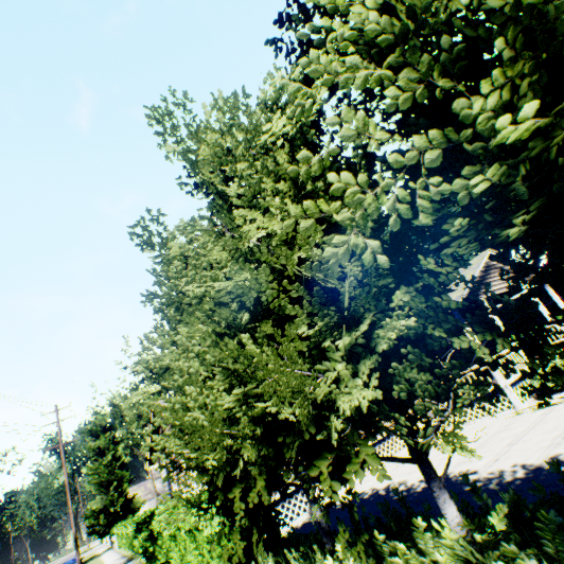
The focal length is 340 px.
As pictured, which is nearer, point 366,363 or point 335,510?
point 366,363

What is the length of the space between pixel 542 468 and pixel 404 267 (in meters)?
6.87

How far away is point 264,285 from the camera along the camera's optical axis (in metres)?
2.89

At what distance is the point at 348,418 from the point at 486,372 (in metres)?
1.55

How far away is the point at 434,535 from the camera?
3434 millimetres

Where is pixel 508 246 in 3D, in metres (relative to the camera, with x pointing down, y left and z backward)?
(-0.26, -1.65, -2.46)

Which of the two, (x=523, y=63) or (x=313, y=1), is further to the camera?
(x=313, y=1)

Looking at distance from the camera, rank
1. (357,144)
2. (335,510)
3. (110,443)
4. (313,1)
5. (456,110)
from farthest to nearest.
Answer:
(110,443)
(335,510)
(357,144)
(313,1)
(456,110)

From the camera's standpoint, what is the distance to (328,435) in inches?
133

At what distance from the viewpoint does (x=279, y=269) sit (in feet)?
12.0

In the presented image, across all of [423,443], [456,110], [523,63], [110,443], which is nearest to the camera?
[523,63]

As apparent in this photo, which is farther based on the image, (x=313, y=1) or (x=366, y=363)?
(x=366, y=363)

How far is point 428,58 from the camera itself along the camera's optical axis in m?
1.44

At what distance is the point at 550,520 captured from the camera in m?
2.14

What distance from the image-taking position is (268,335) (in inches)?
139

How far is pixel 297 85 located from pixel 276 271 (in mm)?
2268

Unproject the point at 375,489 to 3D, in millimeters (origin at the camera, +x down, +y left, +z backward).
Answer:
(7075, -3202, -11468)

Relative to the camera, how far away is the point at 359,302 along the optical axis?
297 cm

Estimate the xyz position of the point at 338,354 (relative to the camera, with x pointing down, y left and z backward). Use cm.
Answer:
(67, -52, -311)

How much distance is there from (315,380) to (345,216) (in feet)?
6.86

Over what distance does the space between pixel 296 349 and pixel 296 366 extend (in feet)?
0.59

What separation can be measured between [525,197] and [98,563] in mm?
40915

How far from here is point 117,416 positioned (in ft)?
241
